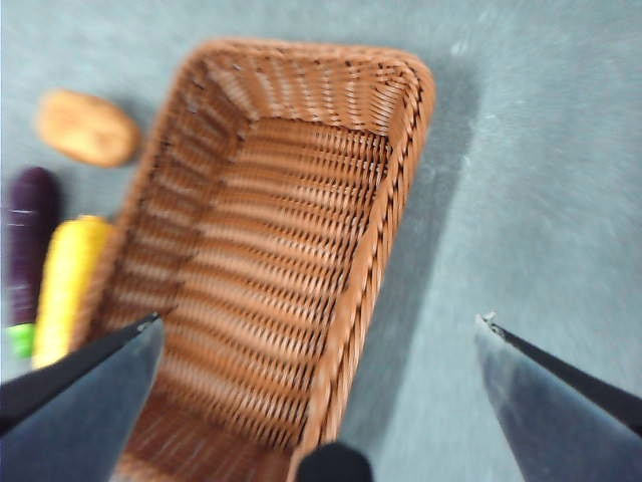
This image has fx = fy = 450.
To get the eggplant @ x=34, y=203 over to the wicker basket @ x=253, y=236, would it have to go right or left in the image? Right
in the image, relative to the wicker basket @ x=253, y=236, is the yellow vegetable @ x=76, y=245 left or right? Left
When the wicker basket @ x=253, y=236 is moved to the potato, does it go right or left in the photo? Left
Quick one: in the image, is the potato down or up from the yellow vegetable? Up
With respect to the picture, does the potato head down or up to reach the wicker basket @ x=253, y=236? Down
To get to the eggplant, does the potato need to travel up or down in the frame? Down
